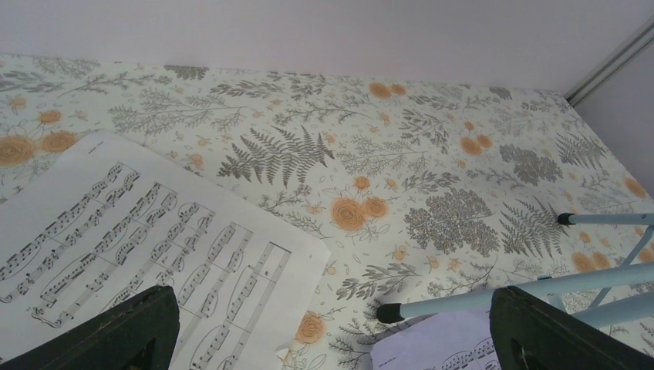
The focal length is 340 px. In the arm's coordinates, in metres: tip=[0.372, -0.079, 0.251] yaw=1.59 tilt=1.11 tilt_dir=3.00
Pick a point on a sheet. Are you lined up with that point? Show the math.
Sheet: pixel (121, 225)
Where the gripper would land if it went straight down: below the image
Gap right in the image ≈ -0.147 m
Gap up in the image ≈ 0.135 m
Image right, in the arm's axes = (cos(yaw), sin(yaw)) = (cos(1.59), sin(1.59)) = (-0.019, 1.000)
Image up, in the arm's axes = (-sin(yaw), cos(yaw)) = (-1.000, -0.019)
Move = gap right · image right + gap up · image up = -0.147 · (-0.019, 1.000) + 0.135 · (-1.000, -0.019) = (-0.132, -0.150) m
Target = tip + move = (0.372, -0.079) + (-0.132, -0.150) = (0.240, -0.229) m
Length of the move = √((-0.132)² + (-0.150)²) = 0.200 m
Lined up (within 0.02 m)? 0.200 ≥ 0.02, so no
